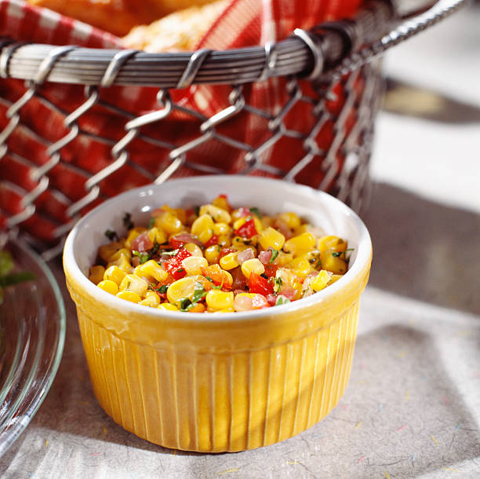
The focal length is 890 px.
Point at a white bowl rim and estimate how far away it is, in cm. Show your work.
Location: (226, 316)
Edge pixels: (68, 266), (369, 250)
Size in pixels = √((369 - 68)² + (266 - 250)²) = 301 px
Actual size ≈ 8.9 cm
Depth = focal length · actual size / size in pixels = 890 · 8.9 / 301 = 26.3 cm
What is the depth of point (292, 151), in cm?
34.5
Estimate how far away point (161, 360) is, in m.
0.26
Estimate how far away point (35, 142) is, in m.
0.34
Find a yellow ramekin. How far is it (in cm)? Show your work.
Location: (219, 350)
Edge pixels: (85, 343), (355, 322)
Size in pixels = √((355 - 85)² + (343 - 322)²) = 271 px
Actual size ≈ 8.1 cm
Depth = focal length · actual size / size in pixels = 890 · 8.1 / 271 = 26.6 cm
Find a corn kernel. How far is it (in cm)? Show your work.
Location: (182, 290)
Edge pixels: (169, 300), (197, 278)
Size in pixels = √((197 - 169)² + (300 - 278)²) = 36 px
Actual size ≈ 1.1 cm
Depth = focal length · actual size / size in pixels = 890 · 1.1 / 36 = 27.2 cm
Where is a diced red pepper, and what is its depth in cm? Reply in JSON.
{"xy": [176, 264], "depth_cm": 27.8}
